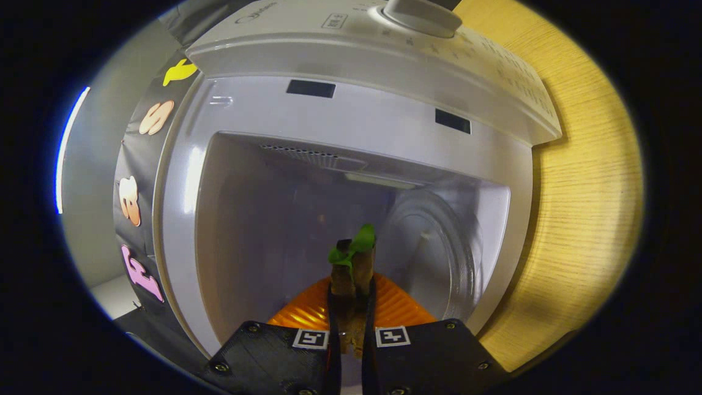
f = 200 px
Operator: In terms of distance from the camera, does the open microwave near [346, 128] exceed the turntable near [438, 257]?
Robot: No.
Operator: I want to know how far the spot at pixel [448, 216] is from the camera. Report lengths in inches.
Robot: 5.8 in.
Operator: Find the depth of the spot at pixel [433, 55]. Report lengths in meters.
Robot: 0.065 m.
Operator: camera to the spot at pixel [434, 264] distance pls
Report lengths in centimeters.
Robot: 15.2 cm.
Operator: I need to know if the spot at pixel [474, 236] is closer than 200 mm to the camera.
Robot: Yes.
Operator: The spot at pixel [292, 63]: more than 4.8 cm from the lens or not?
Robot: Yes.
